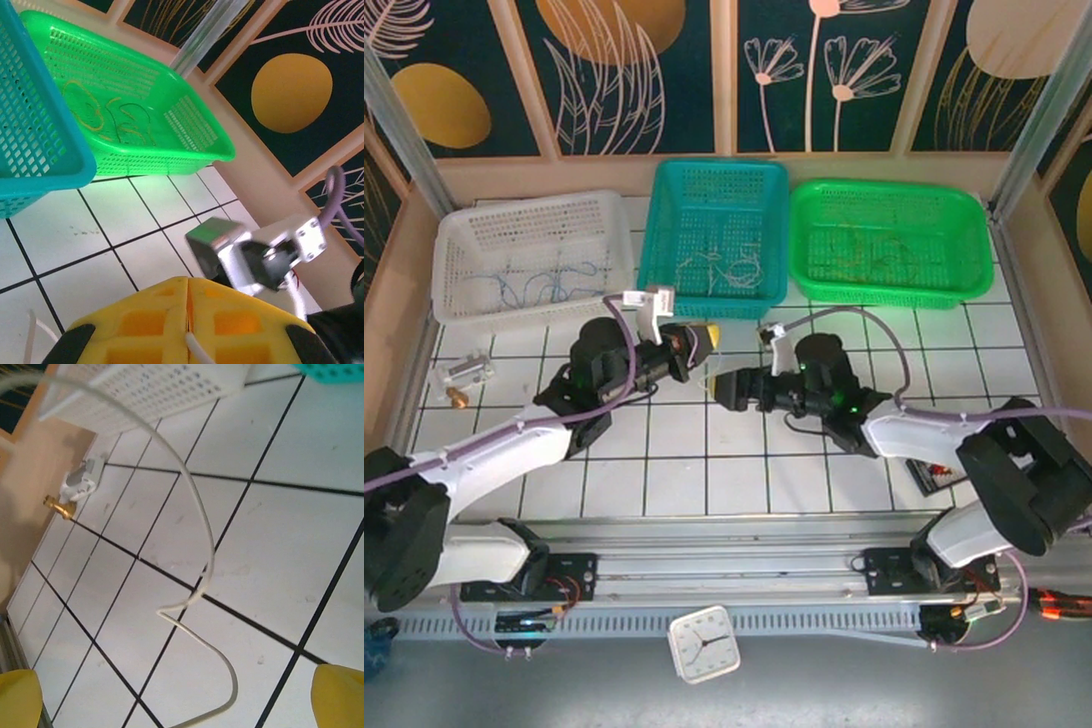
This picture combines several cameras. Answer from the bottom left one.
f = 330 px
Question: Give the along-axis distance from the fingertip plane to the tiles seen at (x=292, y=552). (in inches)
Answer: It's 5.1 in.

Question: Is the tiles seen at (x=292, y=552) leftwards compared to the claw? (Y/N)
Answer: N

